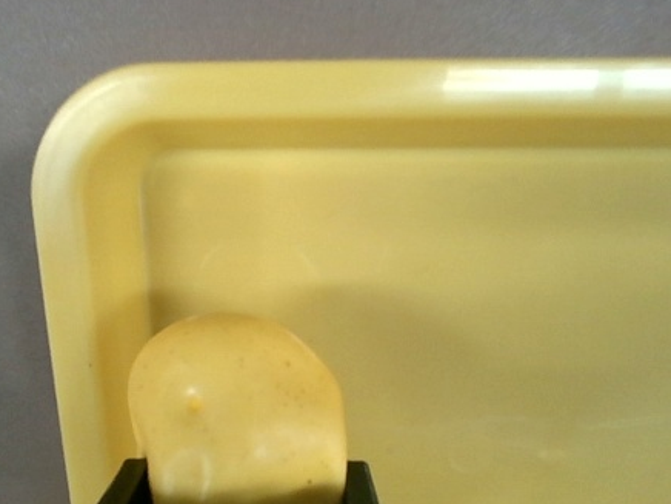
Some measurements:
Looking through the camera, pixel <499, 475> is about 22.0 cm away.
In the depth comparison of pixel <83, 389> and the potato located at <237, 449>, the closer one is the potato located at <237, 449>.
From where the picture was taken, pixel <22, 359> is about 19.6 cm away.
